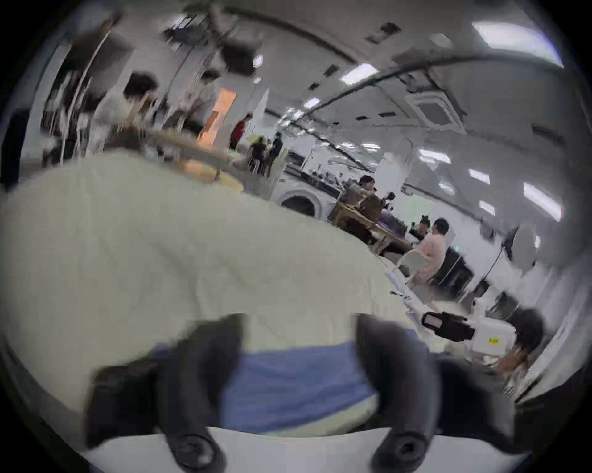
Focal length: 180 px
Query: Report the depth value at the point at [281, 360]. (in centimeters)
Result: 25.0
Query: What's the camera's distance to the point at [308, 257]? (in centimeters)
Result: 65.7
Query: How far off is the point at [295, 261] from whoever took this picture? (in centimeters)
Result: 58.0
